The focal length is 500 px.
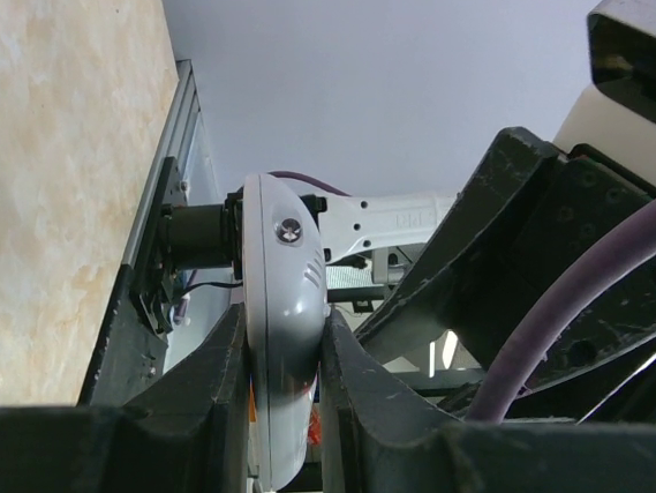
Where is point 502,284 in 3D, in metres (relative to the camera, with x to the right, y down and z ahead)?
(0.071, 0.016, 0.210)

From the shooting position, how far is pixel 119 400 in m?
0.35

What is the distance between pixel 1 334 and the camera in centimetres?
21.7

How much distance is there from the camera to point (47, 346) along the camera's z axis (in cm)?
25.7

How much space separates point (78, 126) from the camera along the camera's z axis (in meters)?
0.31

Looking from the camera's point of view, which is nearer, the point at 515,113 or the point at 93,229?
the point at 93,229

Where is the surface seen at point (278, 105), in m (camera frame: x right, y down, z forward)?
(-0.075, -0.207, 0.733)

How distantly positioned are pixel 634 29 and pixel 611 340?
90 millimetres

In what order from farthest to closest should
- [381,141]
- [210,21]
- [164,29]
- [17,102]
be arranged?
[381,141], [210,21], [164,29], [17,102]

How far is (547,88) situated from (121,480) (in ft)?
2.71

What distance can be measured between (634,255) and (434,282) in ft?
0.32

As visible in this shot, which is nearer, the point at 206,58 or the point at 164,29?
the point at 164,29

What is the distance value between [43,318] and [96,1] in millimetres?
242

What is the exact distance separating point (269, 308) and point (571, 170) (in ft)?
0.42

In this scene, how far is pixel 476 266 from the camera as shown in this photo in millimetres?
203

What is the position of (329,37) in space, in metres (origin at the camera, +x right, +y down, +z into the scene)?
(0.000, -0.278, 0.671)

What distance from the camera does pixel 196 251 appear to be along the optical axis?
1.485 ft

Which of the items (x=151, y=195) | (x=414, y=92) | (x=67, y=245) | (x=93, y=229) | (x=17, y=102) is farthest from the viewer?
(x=414, y=92)

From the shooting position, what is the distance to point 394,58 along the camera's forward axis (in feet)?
2.29

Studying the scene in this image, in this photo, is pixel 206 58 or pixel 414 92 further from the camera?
pixel 414 92

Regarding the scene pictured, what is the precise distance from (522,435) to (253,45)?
0.70 metres

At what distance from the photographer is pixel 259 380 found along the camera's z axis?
0.12 meters

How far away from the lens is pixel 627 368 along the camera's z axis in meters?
0.17
